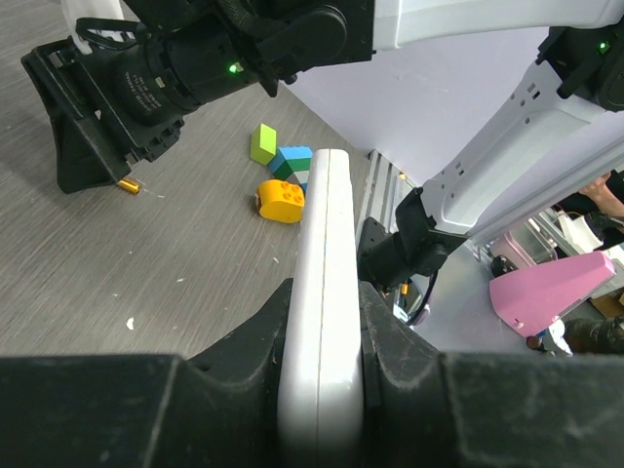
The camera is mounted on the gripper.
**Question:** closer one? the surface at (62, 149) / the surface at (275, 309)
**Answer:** surface at (275, 309)

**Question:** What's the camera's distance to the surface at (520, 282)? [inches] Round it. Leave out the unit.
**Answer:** 30

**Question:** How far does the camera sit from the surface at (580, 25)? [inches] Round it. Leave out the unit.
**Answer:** 12

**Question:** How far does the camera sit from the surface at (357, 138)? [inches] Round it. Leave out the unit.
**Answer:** 32

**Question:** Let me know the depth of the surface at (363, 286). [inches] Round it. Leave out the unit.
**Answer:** 5

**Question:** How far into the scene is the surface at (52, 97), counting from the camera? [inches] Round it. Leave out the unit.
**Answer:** 12

